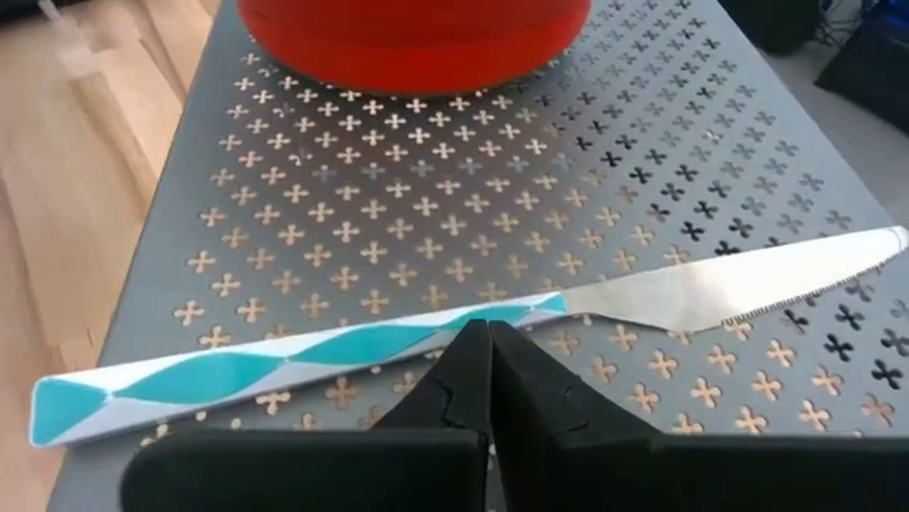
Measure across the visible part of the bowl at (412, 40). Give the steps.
Physical span ≈ 11.0 cm
Opposite edges: (263, 46), (567, 46)
Span in the image = 567 − 263 = 304 px
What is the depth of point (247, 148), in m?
0.155
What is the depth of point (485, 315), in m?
0.121
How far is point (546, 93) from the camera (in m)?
0.179
